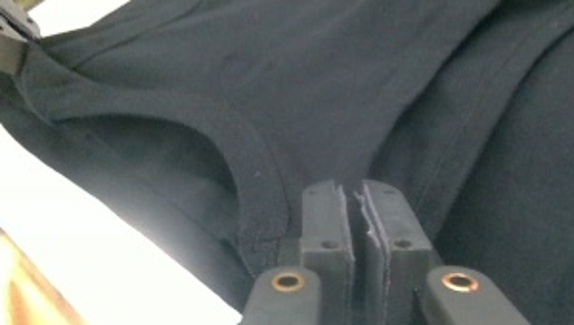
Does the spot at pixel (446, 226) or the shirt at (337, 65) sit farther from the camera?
the shirt at (337, 65)
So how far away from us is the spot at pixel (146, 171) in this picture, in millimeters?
215 millimeters
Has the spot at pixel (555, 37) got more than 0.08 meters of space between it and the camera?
yes
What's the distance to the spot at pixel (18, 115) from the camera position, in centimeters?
27.8 centimeters
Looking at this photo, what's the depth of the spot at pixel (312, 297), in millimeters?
66 millimeters
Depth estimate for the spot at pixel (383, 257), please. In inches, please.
3.1 inches
